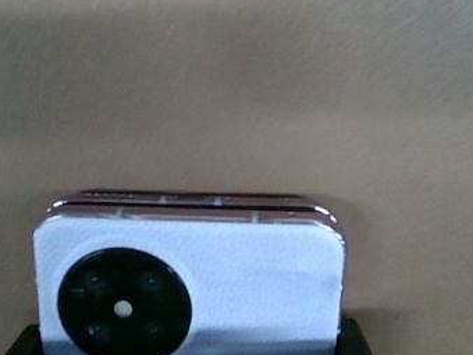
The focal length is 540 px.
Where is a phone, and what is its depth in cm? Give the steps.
Location: (191, 305)
Edge pixels: (41, 332), (337, 332)
Size in the image = 337 - 41 = 296 px
Real size ~ 7.0 cm
Depth = focal length * real size / size in the image = 540 * 7.0 / 296 = 12.8 cm
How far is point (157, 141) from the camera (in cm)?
13.3
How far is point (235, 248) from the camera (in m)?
0.122
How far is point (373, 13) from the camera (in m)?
0.123
